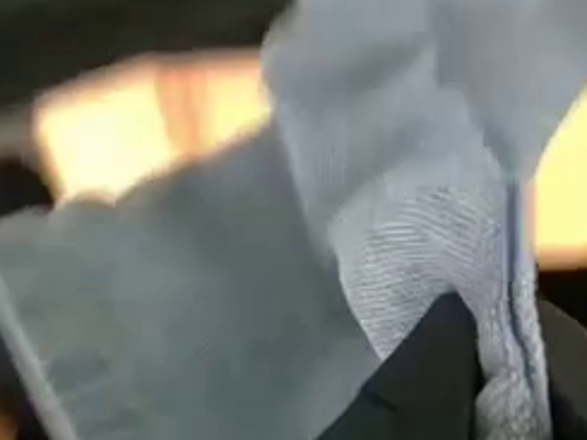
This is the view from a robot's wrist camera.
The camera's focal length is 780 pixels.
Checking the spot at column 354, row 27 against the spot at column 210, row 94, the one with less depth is the spot at column 354, row 27.
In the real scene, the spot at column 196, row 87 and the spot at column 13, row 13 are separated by 16.5 cm, point to point.
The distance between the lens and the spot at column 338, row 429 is 6.6 cm.
